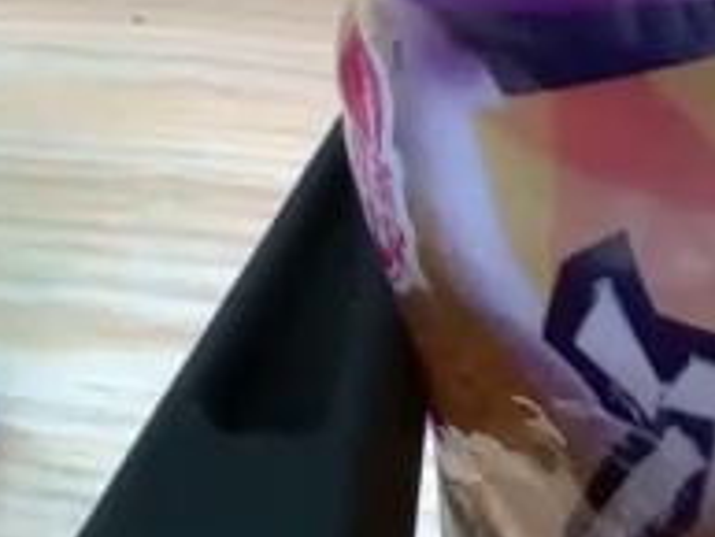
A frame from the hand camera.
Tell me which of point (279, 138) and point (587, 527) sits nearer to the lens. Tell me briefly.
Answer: It's point (587, 527).
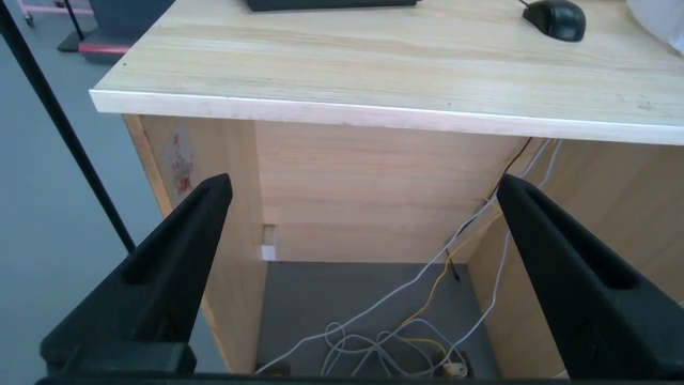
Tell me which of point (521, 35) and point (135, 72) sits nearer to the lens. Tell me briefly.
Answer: It's point (135, 72).
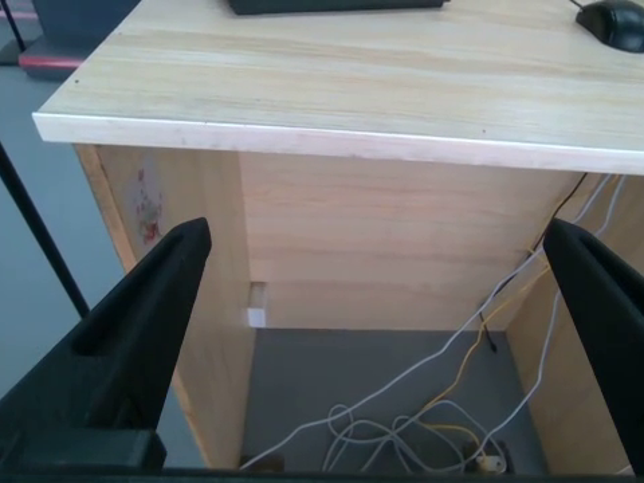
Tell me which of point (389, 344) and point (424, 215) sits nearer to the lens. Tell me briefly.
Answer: It's point (424, 215).
